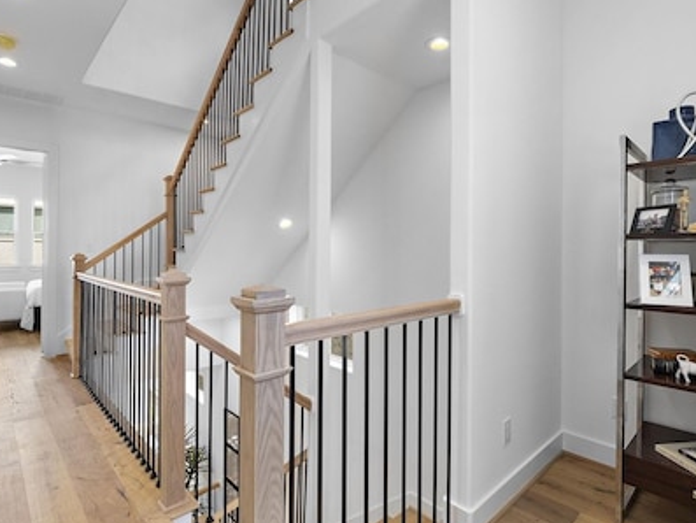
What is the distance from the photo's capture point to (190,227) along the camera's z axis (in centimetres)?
447

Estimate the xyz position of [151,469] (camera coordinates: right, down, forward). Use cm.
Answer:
(-96, 104, 239)

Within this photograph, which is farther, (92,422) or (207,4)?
(207,4)

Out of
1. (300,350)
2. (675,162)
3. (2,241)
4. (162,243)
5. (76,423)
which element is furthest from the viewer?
(2,241)

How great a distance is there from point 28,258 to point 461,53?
8914 mm

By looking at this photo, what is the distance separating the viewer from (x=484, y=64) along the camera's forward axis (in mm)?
1809

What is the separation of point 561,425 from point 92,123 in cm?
553

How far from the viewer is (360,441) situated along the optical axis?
3.59 metres

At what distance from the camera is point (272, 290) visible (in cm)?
117

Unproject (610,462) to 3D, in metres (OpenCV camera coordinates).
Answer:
(1.38, 1.04, 2.21)

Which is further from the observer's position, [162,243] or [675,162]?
[162,243]

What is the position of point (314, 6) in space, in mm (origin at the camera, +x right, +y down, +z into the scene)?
(-180, -1508, 2618)

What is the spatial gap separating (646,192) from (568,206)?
1.52ft

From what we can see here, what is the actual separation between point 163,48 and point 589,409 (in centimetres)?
500

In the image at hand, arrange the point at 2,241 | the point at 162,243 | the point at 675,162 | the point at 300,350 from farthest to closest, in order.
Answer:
1. the point at 2,241
2. the point at 162,243
3. the point at 300,350
4. the point at 675,162

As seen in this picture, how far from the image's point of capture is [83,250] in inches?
208

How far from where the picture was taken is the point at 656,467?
1668 mm

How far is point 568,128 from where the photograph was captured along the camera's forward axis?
2.36m

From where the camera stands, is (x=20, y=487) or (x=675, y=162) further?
(x=20, y=487)

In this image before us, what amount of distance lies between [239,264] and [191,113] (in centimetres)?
215

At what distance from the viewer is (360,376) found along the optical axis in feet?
12.1

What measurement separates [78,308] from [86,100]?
7.63ft

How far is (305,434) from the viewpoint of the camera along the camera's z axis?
4.03m
